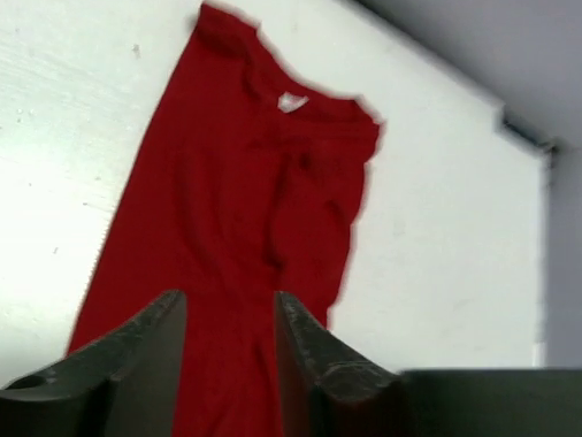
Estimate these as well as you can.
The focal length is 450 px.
The small white label: still ahead of the fingertips after they advance 19 centimetres in the direction they face? True or false?
true
From fingertips to the red cloth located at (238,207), what's the distance? Roughly is fine. Don't use digits.
twenty-five centimetres
What side-to-side motion aligns the claw with the small white label? Roughly is fine. Don't use digits.
right: five centimetres
